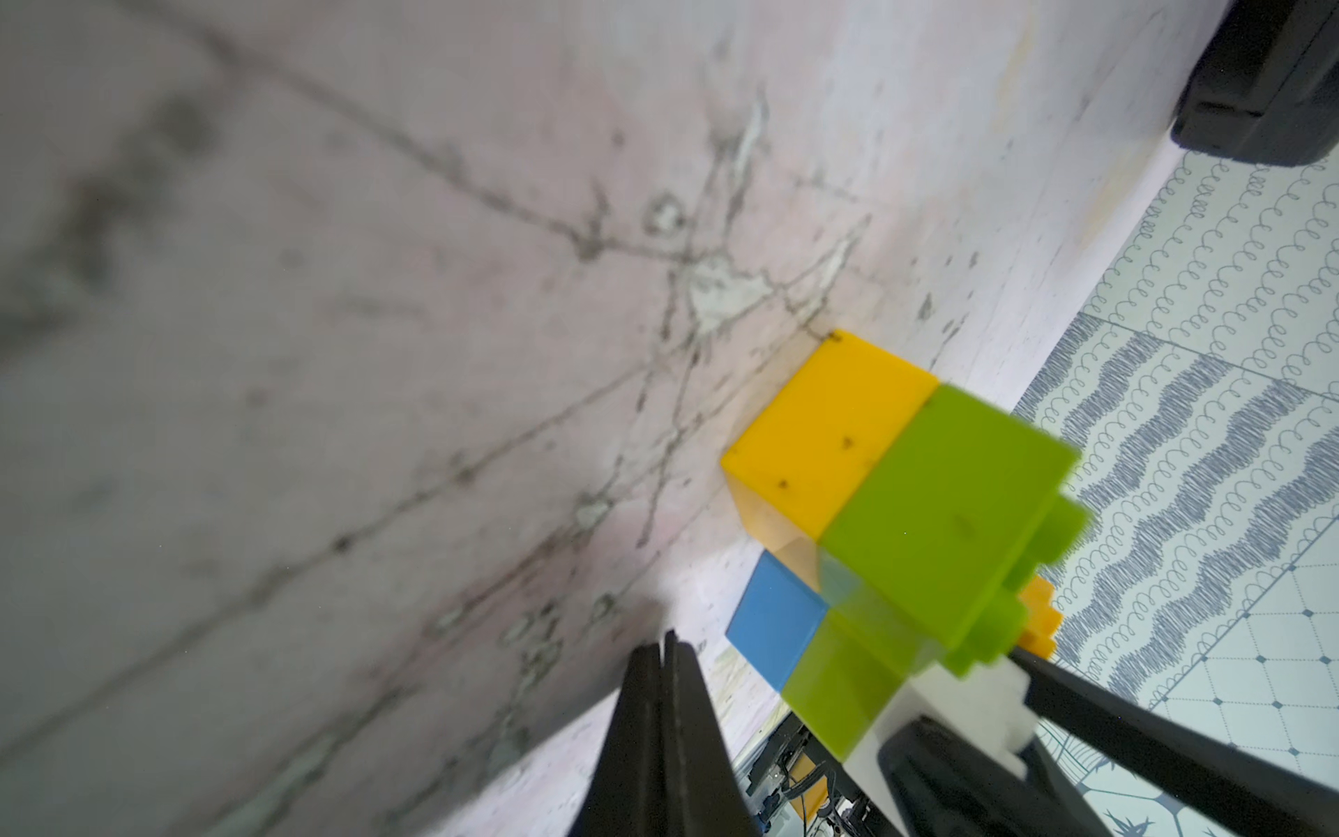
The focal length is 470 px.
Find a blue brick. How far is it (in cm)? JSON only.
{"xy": [778, 614], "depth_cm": 11.8}
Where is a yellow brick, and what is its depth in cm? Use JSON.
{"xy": [802, 457], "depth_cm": 7.4}
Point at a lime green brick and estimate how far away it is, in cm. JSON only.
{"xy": [839, 690], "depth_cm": 10.8}
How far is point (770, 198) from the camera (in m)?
0.054
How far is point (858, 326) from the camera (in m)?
0.092
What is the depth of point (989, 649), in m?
0.062
